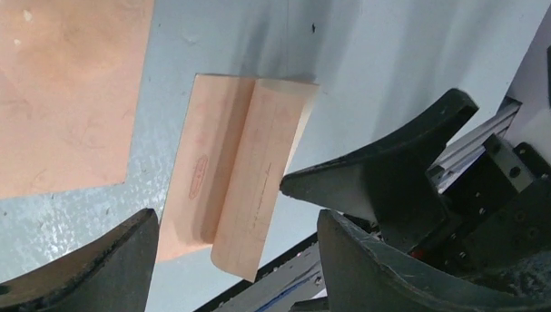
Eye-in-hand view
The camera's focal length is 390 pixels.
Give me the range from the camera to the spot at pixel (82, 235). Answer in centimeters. 21.3 cm.
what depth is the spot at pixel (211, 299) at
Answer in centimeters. 34.7 cm.
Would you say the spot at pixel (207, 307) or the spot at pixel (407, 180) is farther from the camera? The spot at pixel (207, 307).
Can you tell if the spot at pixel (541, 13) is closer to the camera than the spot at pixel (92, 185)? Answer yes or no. No.
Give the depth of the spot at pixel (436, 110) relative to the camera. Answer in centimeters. 24.3 cm.
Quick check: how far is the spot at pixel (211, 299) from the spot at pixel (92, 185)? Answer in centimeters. 19.1 cm.
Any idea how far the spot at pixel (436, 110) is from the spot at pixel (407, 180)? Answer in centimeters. 4.6 cm.
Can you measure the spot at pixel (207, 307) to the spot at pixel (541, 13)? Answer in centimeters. 51.7 cm.
